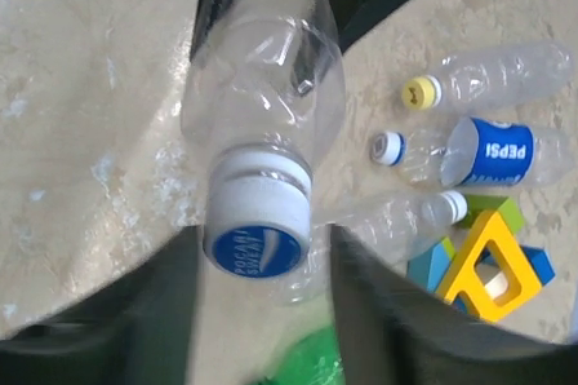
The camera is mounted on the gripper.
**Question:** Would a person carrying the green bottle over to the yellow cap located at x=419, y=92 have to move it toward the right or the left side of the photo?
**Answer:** right

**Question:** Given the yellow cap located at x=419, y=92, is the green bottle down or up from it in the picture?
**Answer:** down

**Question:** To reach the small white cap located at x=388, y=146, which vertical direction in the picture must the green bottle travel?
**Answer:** up

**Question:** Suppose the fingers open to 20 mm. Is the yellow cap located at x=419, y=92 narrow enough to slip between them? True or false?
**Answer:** false

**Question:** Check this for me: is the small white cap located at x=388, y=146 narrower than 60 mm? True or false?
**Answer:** true

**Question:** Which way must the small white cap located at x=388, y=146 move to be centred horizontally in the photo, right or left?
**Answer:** left

